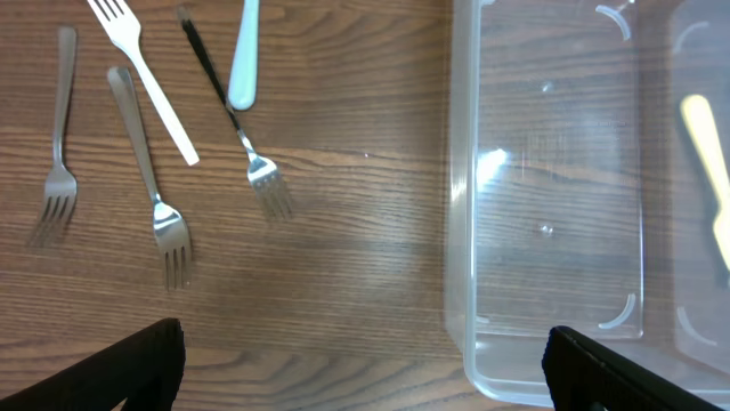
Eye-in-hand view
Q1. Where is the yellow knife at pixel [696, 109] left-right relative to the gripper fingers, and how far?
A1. 0.280 m right

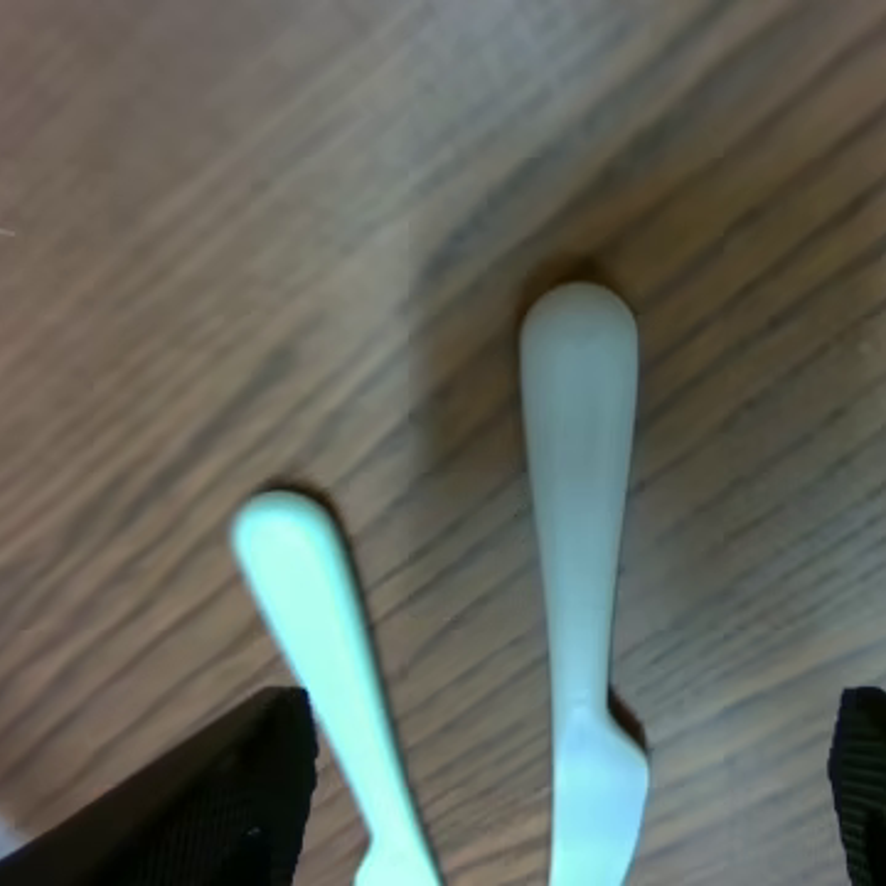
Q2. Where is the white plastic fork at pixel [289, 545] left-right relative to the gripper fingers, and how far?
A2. 0.058 m left

